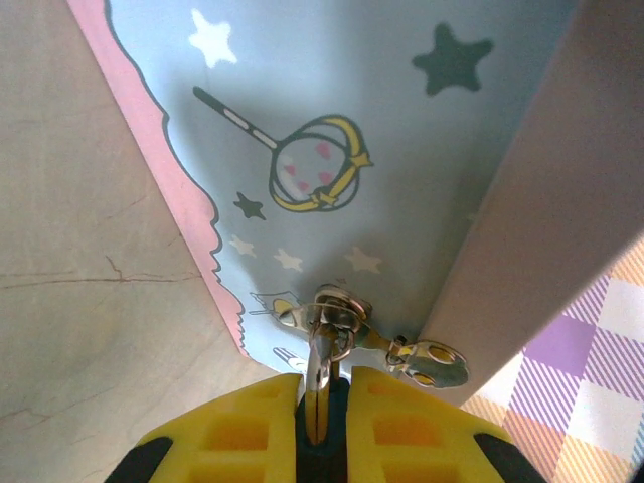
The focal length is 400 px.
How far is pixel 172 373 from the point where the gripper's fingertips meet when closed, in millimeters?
48

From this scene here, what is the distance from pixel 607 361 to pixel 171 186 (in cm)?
75.6

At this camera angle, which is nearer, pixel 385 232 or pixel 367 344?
pixel 385 232

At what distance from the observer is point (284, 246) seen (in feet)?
0.258

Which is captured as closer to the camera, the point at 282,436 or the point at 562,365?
the point at 282,436

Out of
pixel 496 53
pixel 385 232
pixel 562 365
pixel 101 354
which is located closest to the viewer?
pixel 496 53

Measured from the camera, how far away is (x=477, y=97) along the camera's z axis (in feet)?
0.132

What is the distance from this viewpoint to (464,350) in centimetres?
7.4

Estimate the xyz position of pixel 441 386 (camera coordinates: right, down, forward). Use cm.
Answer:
(2.8, 3.2, 8.8)

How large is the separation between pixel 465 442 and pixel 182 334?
8.0cm

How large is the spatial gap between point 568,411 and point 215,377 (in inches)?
26.40

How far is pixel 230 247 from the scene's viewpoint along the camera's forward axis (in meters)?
0.090

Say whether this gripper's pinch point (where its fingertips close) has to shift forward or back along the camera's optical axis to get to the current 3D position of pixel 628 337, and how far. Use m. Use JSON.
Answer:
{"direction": "forward", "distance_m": 0.529}

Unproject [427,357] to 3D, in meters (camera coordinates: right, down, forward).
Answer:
(0.022, 0.023, 0.080)

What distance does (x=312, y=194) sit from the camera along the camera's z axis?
0.206 feet

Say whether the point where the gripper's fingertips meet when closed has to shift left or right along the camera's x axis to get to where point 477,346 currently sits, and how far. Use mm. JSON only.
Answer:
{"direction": "right", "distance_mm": 28}

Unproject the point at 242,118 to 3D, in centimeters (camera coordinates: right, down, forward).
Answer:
(-1.1, -1.8, 5.6)

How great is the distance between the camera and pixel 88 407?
8.5 cm

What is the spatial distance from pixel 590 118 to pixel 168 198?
2.94 inches

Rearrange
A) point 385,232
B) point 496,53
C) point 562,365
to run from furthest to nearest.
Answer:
point 562,365
point 385,232
point 496,53

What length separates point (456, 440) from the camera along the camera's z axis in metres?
0.061

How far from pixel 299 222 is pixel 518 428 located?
702mm

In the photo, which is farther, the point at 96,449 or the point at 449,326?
the point at 96,449

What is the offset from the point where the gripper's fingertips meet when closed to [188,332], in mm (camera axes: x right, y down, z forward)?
(-38, -9, 22)

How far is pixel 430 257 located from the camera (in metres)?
0.062

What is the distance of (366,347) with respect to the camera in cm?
9.0

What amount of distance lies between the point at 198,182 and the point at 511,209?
2.11 inches
